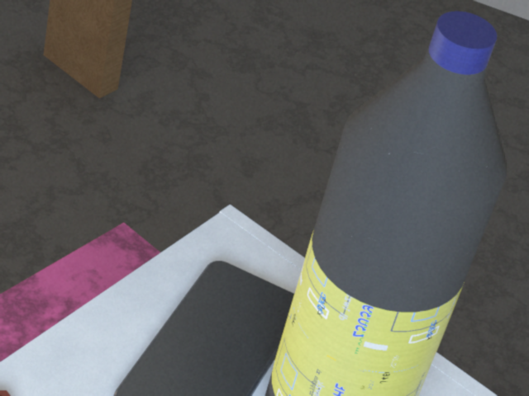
1. In this picture, how far from the camera is the spot at pixel column 385, row 179? (Unit: cm) Answer in a sentence.
That's 76.1cm.
2. How far is the spot at pixel column 91, row 341 from me, looking through this camera? (Unit: cm) Answer in a sentence.
Its depth is about 96.1cm.
3. Which is more close to camera, the bottle at pixel column 397, row 226 or the spot at pixel column 287, row 302? Answer in a sentence.
Pretty sure it's the bottle at pixel column 397, row 226.
4. Can you tell how far the spot at pixel column 131, row 259 is from the camera? (Unit: cm) Tell me briefly.
About 175.0cm.
5. Tell me the distance from the viewpoint to the spot at pixel column 450, row 17. (Unit: cm) Tell me briefly.
Depth: 74.5cm.
6. Let me check the distance from the spot at pixel column 287, row 302 to the bottle at pixel column 397, row 226. (Unit: cm) Tell me briefly.
24.8cm
7. Let me know the depth of the spot at pixel column 152, row 390. (Unit: cm) Tell me briefly.
Roughly 93.0cm.
8. The spot at pixel column 257, row 274 is how far from the camera? (Unit: cm) Answer in a sentence.
The spot at pixel column 257, row 274 sits about 103.3cm away.
